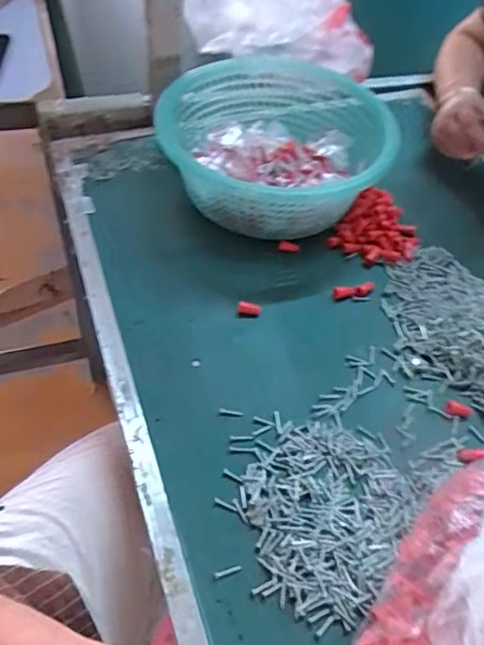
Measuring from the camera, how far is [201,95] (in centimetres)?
70.0

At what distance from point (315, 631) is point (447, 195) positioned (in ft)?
1.936

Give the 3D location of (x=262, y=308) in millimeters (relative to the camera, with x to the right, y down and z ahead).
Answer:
(22, -15, 579)

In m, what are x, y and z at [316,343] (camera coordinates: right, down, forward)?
(0.077, 0.022, 0.559)

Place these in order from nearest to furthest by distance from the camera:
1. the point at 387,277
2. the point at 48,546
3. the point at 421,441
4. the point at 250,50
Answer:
the point at 48,546
the point at 421,441
the point at 387,277
the point at 250,50

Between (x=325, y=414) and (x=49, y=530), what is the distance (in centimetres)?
25.5

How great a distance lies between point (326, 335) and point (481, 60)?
63.1 centimetres

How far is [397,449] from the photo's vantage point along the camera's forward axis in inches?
19.32

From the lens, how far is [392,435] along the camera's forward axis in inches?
19.66

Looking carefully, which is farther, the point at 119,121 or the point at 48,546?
the point at 119,121

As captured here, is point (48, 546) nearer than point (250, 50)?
Yes

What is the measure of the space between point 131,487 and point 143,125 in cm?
52.8

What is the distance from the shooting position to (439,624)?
35.0 cm

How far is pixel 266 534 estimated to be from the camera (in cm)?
43.6

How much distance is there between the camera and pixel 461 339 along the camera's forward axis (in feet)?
1.819

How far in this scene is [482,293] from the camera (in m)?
0.609

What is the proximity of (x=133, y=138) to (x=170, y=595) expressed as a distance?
587mm

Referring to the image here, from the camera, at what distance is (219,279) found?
611 millimetres

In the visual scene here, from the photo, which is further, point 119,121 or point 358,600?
point 119,121

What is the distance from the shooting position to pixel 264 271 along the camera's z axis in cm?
61.4

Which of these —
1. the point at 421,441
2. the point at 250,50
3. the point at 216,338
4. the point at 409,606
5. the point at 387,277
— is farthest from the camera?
the point at 250,50

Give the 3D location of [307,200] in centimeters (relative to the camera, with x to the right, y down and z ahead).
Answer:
(7.0, -13.2, 58.3)

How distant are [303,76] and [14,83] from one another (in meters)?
0.596
